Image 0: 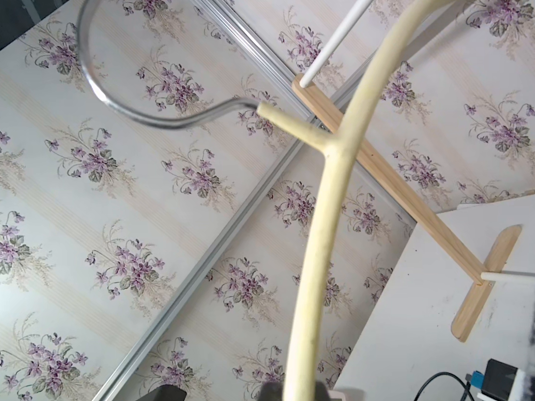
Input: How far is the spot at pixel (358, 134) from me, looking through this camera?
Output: 9.5 cm.
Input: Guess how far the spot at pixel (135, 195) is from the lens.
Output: 70.1 cm.
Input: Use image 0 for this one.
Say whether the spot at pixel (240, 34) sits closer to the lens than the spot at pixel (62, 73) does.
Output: No.
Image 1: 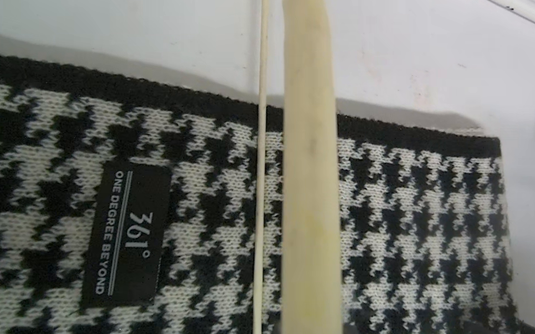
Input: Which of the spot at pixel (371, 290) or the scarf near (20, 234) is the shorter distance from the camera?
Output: The scarf near (20, 234).
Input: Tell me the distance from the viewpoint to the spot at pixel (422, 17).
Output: 27.1 cm.
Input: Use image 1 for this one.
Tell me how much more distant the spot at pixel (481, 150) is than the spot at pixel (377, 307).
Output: 3.3 cm.
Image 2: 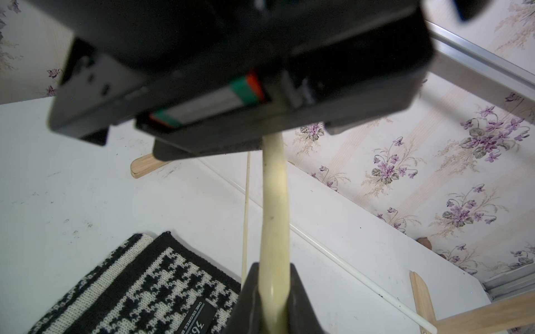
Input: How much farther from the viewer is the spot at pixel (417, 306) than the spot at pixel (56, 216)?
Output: 12.0 cm.
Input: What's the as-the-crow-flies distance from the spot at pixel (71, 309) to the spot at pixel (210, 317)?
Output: 13.5 cm.
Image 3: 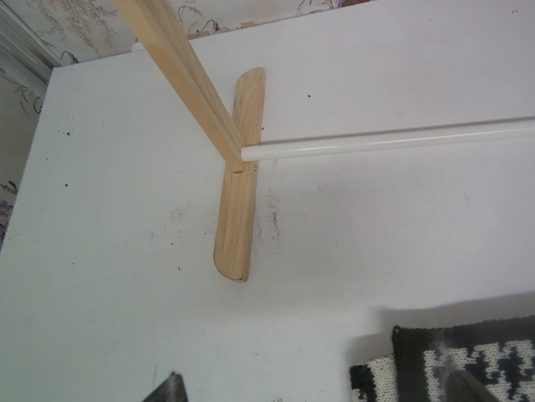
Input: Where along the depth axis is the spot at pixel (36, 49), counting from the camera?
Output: 47.6 cm.
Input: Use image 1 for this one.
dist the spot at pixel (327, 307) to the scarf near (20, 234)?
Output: 14.2 cm.
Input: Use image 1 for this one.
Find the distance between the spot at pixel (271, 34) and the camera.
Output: 23.1 cm.
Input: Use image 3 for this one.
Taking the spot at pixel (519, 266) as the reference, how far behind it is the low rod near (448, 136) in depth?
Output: 5.6 cm.
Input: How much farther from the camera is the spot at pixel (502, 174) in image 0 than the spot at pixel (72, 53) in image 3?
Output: 15.0 cm.
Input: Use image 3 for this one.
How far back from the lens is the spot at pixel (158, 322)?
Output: 27.5 cm.
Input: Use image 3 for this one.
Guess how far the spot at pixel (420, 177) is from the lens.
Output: 25.3 cm.
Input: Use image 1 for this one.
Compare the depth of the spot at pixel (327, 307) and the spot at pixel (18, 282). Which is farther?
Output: The spot at pixel (18, 282).
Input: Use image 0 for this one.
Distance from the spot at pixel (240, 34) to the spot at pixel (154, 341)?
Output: 67.2 cm.
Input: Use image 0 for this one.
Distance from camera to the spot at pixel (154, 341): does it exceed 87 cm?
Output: No.
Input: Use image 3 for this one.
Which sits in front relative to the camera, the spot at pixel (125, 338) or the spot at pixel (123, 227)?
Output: The spot at pixel (125, 338).
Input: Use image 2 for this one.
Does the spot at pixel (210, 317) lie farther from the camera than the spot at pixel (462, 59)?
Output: No.
